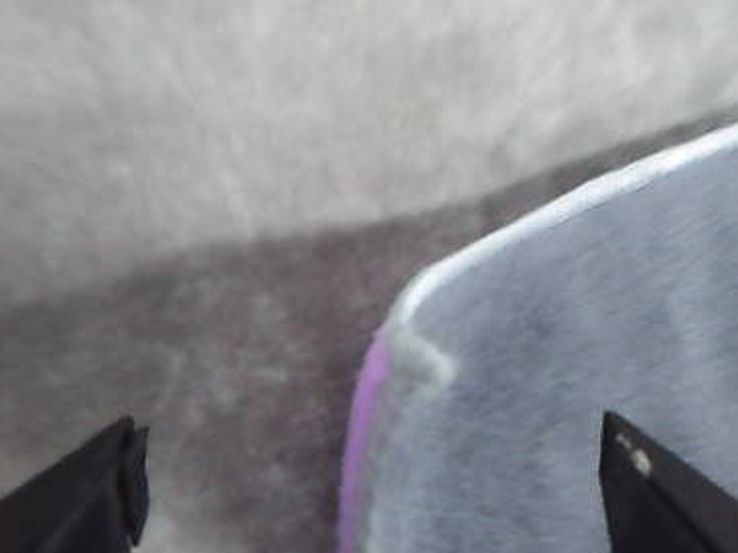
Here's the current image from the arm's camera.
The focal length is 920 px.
Work out how far pixel 203,357 is from the camera's viewpoint.
Answer: ~15.9 cm.
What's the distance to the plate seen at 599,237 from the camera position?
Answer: I can't see the plate here.
Is pixel 84,537 further away from the camera than pixel 175,321? (Y/N)
Answer: N.
what is distance of the cloth seen at 670,412 to the camera
Answer: ~21.6 cm.
